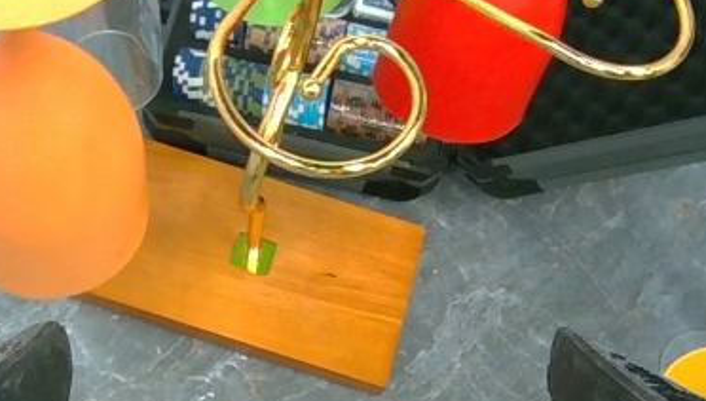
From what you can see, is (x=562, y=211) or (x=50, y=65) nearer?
(x=50, y=65)

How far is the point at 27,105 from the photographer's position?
26.3 centimetres

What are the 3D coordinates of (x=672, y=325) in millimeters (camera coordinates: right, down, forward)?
(225, 89, 583)

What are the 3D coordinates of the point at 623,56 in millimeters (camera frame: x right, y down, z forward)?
(179, -95, 556)

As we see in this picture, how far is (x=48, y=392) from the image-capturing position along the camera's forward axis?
0.438 feet

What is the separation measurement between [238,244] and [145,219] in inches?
7.61

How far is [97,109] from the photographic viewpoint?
28.0cm

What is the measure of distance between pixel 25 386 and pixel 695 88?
1.524ft

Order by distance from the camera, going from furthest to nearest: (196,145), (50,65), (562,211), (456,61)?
1. (562,211)
2. (196,145)
3. (456,61)
4. (50,65)

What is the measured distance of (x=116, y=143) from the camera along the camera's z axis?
29.1 centimetres

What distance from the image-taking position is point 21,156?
0.269m

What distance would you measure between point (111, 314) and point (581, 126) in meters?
0.325

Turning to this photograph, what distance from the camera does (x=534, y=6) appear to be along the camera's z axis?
0.367 meters

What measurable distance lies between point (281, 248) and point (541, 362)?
0.190 metres

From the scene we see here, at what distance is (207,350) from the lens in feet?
1.682

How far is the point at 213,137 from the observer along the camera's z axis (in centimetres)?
55.2

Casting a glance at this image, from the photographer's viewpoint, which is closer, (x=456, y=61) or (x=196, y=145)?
(x=456, y=61)

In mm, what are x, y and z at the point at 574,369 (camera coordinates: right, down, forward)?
(36, 28, 135)

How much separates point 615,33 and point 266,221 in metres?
0.269

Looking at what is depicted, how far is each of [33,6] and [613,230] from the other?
50.4 centimetres

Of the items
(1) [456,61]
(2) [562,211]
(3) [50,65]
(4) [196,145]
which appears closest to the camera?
(3) [50,65]

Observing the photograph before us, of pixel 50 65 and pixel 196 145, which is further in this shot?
pixel 196 145

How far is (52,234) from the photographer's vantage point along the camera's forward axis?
290mm
